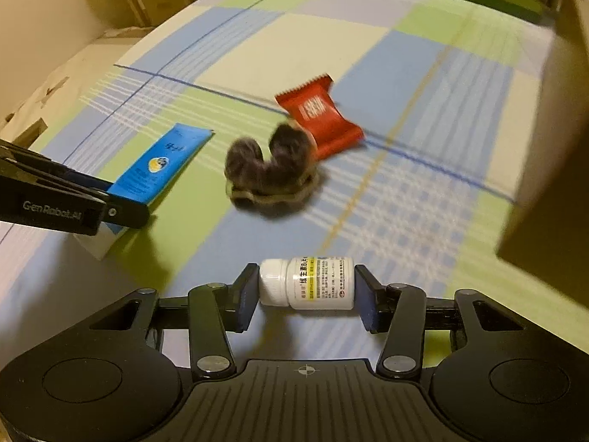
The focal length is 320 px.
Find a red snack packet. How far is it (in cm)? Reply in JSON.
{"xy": [310, 104], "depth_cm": 22.6}
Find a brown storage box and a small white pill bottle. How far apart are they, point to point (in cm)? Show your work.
Brown storage box: at (576, 227), depth ≈ 10.7 cm
Small white pill bottle: at (300, 282), depth ≈ 13.2 cm
Difference in the image plane ≈ 12.9 cm
Depth difference = 13.2 - 10.7 = 2.5 cm
Distance = √(difference in the image plane² + depth difference²) = √(12.9² + 2.5²) = 13.1 cm
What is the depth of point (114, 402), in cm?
4.0
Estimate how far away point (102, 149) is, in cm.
27.2
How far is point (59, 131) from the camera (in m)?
0.312
